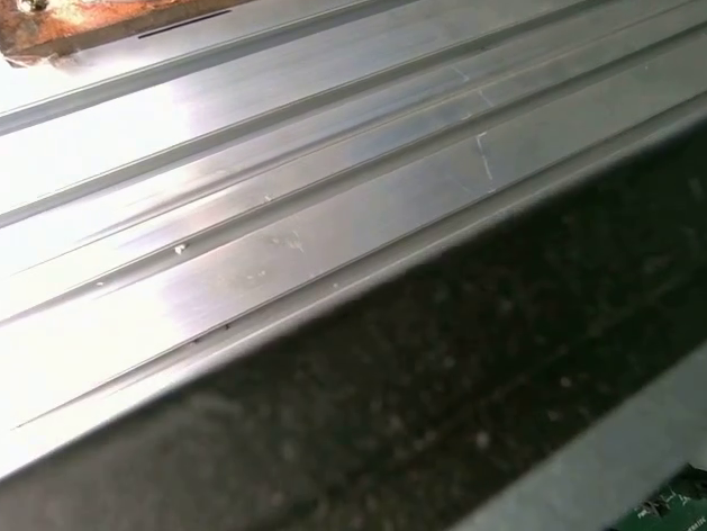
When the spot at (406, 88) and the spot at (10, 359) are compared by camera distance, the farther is the spot at (406, 88).
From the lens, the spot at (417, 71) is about 0.228 meters away.
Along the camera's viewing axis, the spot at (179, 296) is 0.187 meters out.
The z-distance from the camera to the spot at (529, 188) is 0.227 meters.
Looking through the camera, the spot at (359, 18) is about 0.225 meters away.
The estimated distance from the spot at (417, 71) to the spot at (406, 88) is 0.012 meters.
